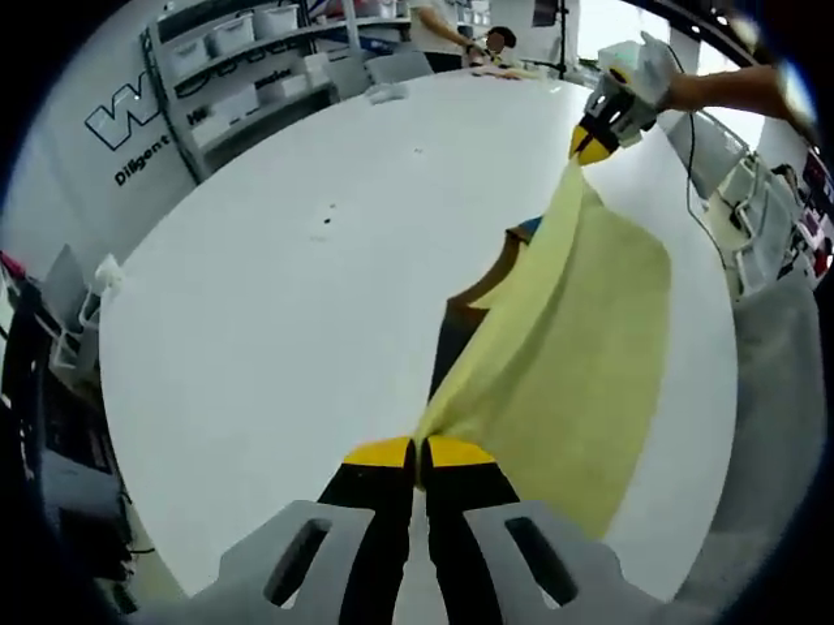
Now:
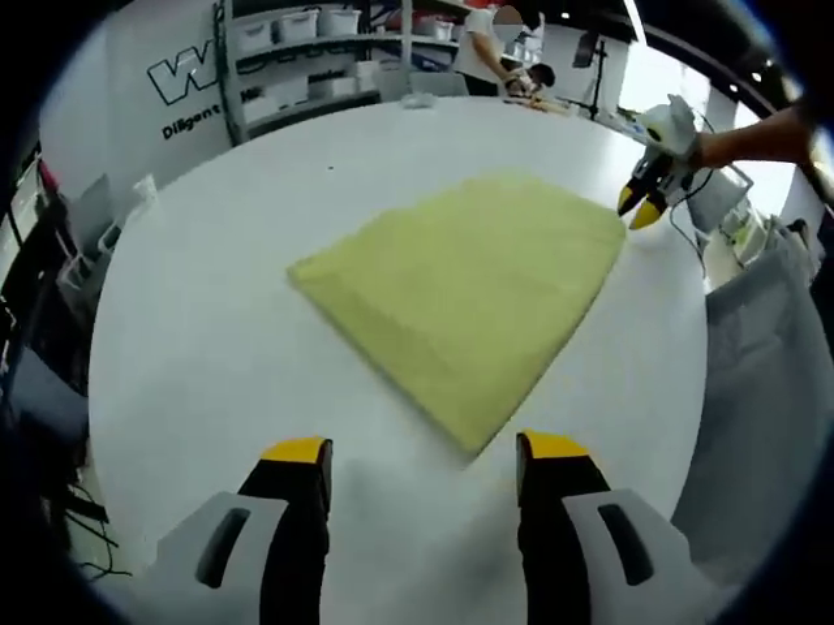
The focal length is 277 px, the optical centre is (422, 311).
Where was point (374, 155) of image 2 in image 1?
[373, 188]
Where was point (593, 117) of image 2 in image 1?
[562, 76]
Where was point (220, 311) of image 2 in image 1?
[287, 486]
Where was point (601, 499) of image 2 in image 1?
on the gripper
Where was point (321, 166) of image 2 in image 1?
[310, 215]
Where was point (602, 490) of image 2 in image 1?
on the gripper
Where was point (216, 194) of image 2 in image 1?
[191, 274]
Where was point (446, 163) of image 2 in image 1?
[466, 190]
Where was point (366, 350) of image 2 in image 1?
hidden
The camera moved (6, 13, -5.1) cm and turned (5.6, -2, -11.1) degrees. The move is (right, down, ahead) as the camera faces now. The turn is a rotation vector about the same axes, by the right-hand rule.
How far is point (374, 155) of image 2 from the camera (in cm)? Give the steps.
In image 1: (373, 188)
Lens distortion: too large to triangulate
Depth by eye ~ 43.7 cm
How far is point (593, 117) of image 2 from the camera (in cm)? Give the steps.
In image 1: (562, 76)
Lens distortion: too large to triangulate
Depth by eye ~ 142.3 cm
